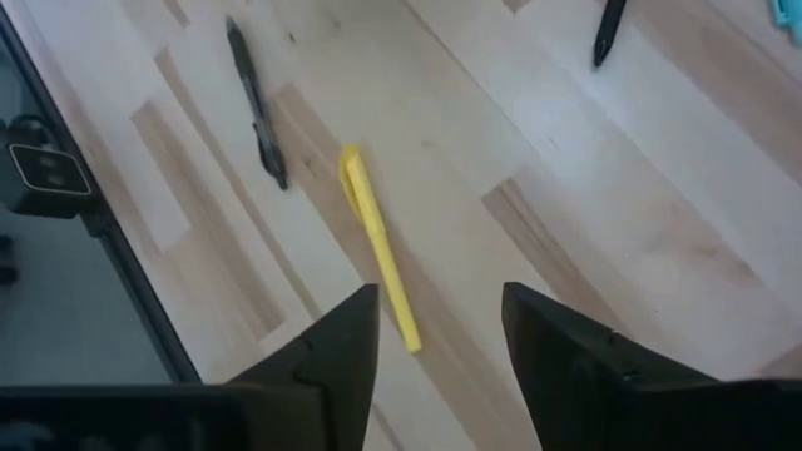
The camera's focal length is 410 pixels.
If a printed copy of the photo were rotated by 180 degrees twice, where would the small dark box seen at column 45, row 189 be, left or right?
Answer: left
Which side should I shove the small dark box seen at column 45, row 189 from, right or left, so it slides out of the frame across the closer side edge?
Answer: right
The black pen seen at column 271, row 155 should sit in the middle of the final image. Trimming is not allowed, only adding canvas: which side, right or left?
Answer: left
